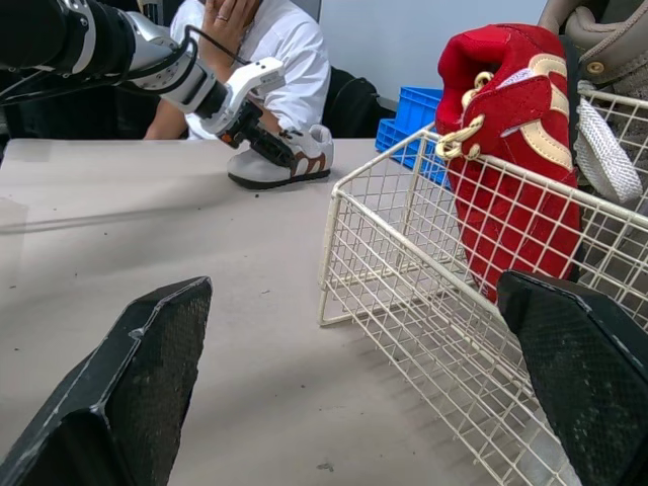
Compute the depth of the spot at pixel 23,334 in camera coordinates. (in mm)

~258mm.

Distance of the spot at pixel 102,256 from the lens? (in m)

~0.343m.

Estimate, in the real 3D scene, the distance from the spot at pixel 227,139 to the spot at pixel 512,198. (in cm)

~35.6cm.

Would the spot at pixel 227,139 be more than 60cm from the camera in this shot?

Nope.

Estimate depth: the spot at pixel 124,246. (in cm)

~36.1cm.

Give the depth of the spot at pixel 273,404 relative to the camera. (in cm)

~23.7cm.

